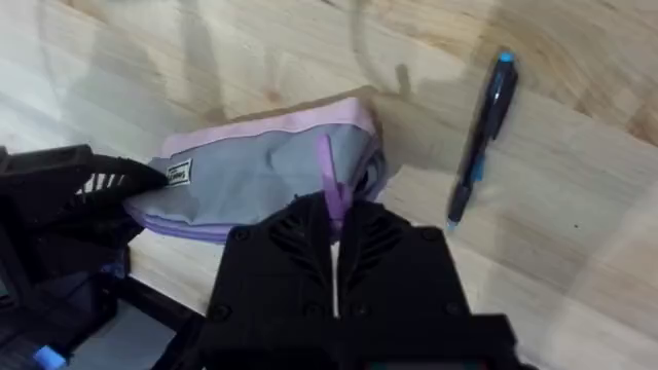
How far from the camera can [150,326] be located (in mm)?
1950

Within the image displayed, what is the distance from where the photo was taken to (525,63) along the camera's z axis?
234 millimetres

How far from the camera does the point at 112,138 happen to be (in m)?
0.396

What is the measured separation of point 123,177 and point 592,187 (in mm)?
344

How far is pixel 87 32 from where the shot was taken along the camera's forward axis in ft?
1.094

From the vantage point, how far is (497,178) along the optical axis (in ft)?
0.916

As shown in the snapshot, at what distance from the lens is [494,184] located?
28.2 cm

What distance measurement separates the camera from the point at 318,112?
0.888 ft

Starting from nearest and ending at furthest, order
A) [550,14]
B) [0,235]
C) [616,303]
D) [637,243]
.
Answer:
[550,14]
[0,235]
[637,243]
[616,303]

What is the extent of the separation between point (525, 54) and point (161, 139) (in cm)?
32.4

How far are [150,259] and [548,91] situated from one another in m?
0.485

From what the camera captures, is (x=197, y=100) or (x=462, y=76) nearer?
(x=462, y=76)

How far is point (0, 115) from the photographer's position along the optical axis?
43.9 centimetres

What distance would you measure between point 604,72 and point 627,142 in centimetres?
5.0

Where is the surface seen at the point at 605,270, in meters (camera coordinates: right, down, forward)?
(0.208, 0.070, 0.288)

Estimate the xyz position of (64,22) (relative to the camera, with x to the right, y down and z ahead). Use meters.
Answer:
(-0.241, -0.141, 0.336)

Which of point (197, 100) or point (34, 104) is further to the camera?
point (34, 104)

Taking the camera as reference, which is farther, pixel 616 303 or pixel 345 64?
pixel 616 303

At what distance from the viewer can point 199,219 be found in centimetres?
26.8

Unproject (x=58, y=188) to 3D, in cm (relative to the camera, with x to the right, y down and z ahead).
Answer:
(-18.7, 0.6, 25.5)

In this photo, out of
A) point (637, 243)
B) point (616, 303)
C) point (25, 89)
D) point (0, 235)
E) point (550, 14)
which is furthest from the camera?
point (25, 89)

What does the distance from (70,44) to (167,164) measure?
0.153m

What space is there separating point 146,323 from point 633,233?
2176 millimetres
